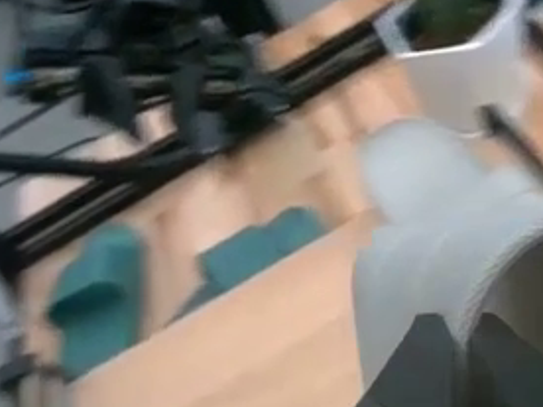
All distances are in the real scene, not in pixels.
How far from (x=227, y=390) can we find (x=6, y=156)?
0.510m

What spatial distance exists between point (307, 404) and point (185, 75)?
31.5cm

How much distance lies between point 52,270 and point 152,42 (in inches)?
17.74

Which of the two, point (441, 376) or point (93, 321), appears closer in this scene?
point (441, 376)

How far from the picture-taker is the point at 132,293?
0.786 meters

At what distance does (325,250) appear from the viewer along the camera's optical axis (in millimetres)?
523

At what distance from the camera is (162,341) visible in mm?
542

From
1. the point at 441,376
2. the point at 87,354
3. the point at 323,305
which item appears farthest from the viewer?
the point at 87,354

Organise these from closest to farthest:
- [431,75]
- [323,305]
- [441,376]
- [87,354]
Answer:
[441,376] → [323,305] → [431,75] → [87,354]

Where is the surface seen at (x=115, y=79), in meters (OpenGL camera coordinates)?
(-0.123, 0.101, -0.558)

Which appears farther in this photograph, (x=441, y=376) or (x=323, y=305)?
(x=323, y=305)

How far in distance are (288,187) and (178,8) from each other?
0.294 meters

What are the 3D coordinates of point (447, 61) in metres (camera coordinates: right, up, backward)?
(0.170, 0.136, -0.597)

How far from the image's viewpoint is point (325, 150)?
32.39 inches

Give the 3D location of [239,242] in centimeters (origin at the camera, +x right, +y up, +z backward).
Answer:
(-3.1, -4.3, -70.5)

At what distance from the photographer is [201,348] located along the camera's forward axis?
51.6 cm

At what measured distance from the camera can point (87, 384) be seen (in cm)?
54.7

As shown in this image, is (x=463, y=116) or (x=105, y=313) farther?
(x=105, y=313)

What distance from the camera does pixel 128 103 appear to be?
0.564 meters

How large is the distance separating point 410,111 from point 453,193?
0.358 metres

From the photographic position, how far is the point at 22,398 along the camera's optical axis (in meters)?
0.798

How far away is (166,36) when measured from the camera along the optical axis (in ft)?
1.918
